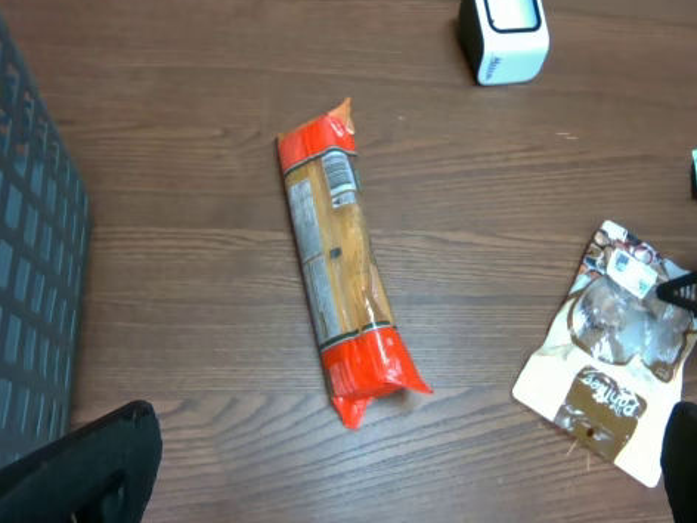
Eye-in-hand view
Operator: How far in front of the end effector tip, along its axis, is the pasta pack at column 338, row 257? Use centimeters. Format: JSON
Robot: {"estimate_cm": 31.6}
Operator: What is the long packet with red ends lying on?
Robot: The long packet with red ends is lying on a wooden surface.
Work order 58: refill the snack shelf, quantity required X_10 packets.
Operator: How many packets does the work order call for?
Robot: The work order calls for X_10 packets.
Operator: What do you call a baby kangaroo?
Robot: A baby kangaroo is called a joey.
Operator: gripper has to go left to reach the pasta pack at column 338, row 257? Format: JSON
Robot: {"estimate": true}
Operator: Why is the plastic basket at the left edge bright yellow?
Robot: The basket at the left edge isn't yellow; it's a dark grey-blue.
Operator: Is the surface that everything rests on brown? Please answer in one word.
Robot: Yes
